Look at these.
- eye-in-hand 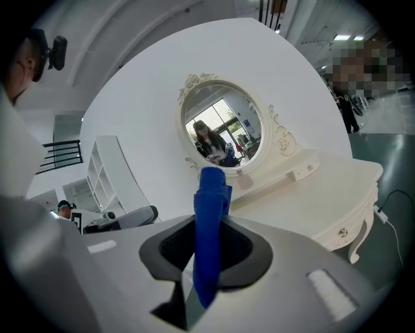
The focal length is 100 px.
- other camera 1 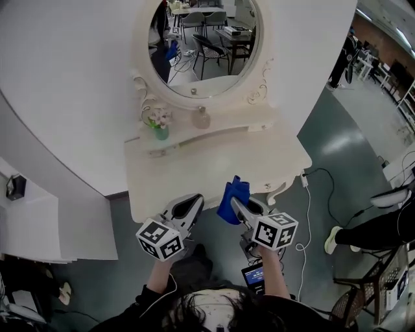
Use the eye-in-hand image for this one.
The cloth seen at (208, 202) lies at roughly 90 millimetres from the camera.
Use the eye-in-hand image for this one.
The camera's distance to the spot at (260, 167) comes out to 528 millimetres.
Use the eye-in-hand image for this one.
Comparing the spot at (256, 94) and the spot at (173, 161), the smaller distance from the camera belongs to the spot at (256, 94).
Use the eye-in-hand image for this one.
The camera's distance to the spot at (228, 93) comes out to 516 millimetres.
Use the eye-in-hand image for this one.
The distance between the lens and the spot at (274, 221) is 302 millimetres.
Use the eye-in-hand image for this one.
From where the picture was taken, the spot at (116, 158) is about 786 millimetres away.
